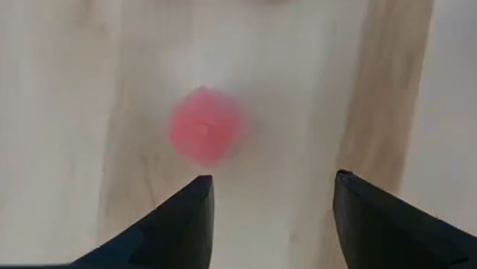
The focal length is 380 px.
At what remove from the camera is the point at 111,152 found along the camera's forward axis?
0.172 meters

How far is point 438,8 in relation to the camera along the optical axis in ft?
0.521

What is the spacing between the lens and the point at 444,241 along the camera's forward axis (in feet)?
0.218

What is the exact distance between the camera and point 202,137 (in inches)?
6.64

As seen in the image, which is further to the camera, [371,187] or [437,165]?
[437,165]

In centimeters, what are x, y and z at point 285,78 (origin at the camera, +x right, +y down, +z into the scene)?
(2.0, -2.4, 16.5)

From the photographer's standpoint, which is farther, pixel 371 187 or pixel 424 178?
pixel 424 178

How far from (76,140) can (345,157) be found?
0.120 metres

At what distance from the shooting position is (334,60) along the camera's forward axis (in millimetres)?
163

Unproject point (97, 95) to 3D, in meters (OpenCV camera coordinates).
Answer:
(-0.063, -0.017, 0.170)

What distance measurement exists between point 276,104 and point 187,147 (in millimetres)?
43

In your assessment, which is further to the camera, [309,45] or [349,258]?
[309,45]

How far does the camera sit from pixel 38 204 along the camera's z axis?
176mm

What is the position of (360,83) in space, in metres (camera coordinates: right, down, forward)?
(0.052, -0.022, 0.163)

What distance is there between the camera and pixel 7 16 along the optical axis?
0.554 feet

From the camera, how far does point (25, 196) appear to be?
0.578 ft

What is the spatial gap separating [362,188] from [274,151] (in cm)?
7.6

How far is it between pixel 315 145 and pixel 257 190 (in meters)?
0.032

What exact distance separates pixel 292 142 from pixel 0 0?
0.476ft

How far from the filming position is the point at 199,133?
169 mm

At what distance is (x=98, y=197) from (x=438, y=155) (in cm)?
15.1
